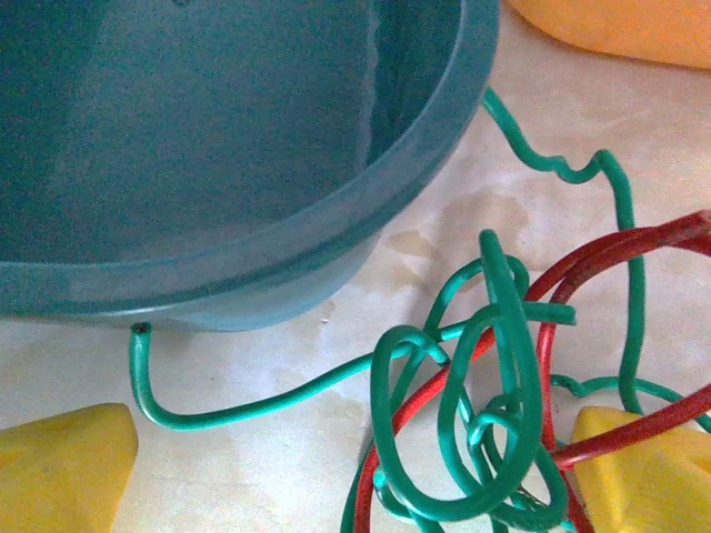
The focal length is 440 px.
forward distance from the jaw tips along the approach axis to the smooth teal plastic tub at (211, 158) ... 5.7 cm
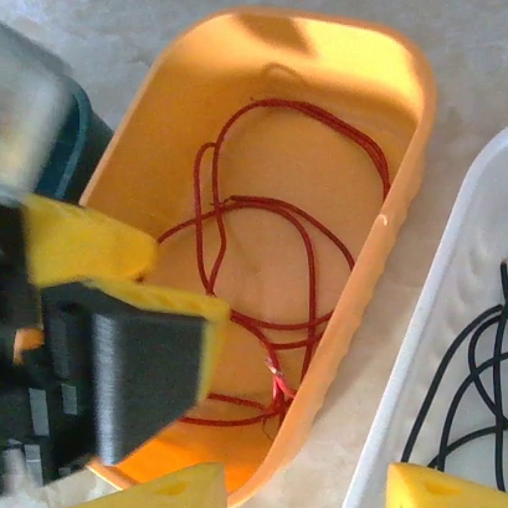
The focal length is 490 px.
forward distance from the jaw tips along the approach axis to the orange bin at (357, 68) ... 22.1 cm
